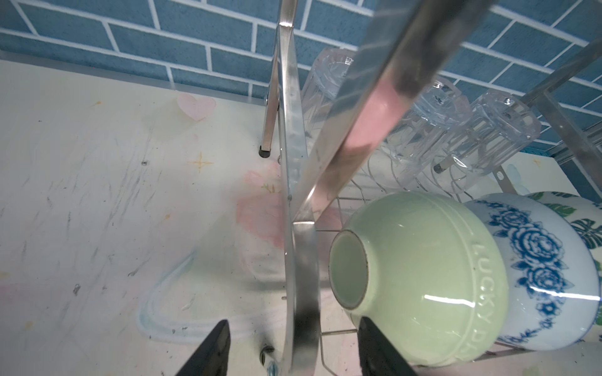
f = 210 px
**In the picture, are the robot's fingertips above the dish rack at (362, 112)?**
No.

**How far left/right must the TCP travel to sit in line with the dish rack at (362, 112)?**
From here, 1.7 cm to the right.

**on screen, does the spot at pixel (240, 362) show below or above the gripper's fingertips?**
The spot at pixel (240, 362) appears below the gripper's fingertips in the image.

